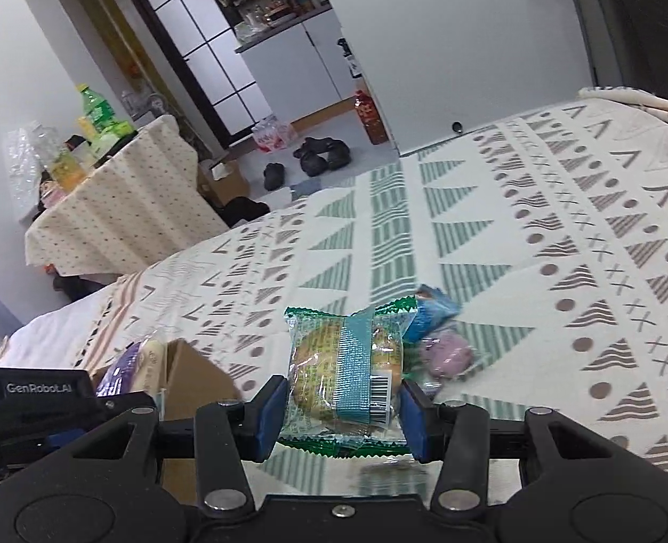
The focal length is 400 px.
How much is the distance from the box @ (194, 381) to the cloth-covered table @ (119, 205)?
1. 546.7 cm 2. 282.1 cm 3. 145.6 cm 4. 75.2 cm
=> 4. 75.2 cm
Now find how far pixel (222, 194) is from the patterned bedspread @ (572, 269).
1. 199.5 cm 2. 385.4 cm 3. 744.7 cm
=> 1. 199.5 cm
How far off is the cloth-covered table @ (119, 205) from whoever took this picture?
1. 88.5 cm 2. 60.7 cm
=> 1. 88.5 cm
How much farther from the camera is pixel (471, 62) than the box @ (194, 381)?
1. 48.4 cm 2. 23.4 cm 3. 206.8 cm 4. 100.1 cm
=> 4. 100.1 cm
Camera-wise, pixel (222, 165) or pixel (655, 318), which is closer?
1. pixel (222, 165) 2. pixel (655, 318)
=> 2. pixel (655, 318)
Say which is more distant from the camera: the patterned bedspread @ (572, 269) or pixel (328, 142).
1. pixel (328, 142) 2. the patterned bedspread @ (572, 269)
=> 1. pixel (328, 142)
How far is pixel (432, 77) from where the picture was taken?
1. 138.8 cm 2. 223.0 cm 3. 53.8 cm 4. 86.4 cm
=> 1. 138.8 cm
camera to pixel (222, 194) distance pls
1. 128.5 cm 2. 208.4 cm
=> 2. 208.4 cm
